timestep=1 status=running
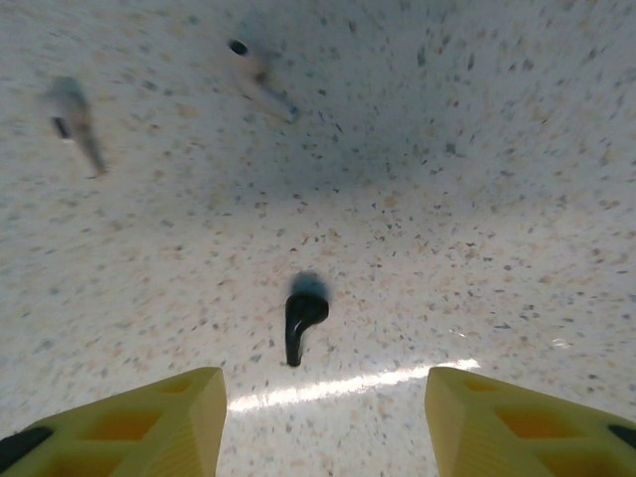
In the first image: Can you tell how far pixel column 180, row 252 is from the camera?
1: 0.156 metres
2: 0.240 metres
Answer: 1
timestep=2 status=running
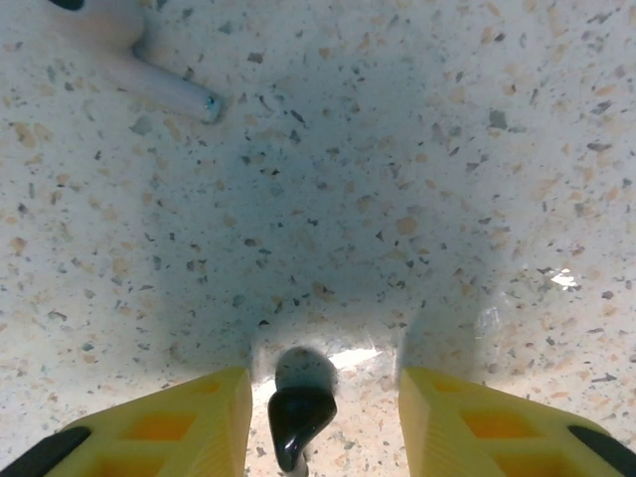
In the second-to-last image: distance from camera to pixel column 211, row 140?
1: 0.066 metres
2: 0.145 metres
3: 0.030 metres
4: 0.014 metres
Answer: 2
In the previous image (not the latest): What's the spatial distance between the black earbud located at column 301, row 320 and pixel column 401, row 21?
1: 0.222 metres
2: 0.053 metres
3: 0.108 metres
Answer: 3
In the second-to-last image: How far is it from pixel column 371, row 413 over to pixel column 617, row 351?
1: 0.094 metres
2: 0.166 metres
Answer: 1
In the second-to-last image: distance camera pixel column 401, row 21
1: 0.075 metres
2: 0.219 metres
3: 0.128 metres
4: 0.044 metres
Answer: 3
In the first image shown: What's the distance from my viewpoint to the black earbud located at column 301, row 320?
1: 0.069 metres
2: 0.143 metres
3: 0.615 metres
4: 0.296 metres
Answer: 2
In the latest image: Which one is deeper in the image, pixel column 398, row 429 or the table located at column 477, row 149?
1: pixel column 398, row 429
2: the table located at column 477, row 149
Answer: 1
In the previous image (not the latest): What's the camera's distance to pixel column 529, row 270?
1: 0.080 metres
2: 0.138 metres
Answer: 2
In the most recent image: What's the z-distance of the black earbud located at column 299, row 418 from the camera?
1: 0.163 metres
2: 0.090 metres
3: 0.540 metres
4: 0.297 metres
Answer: 2
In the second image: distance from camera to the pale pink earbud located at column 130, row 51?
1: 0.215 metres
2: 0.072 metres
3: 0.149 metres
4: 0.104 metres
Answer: 2
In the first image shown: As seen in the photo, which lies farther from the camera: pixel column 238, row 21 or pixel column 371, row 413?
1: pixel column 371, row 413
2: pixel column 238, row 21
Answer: 1
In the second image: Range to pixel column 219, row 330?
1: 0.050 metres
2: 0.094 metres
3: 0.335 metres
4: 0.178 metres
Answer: 2
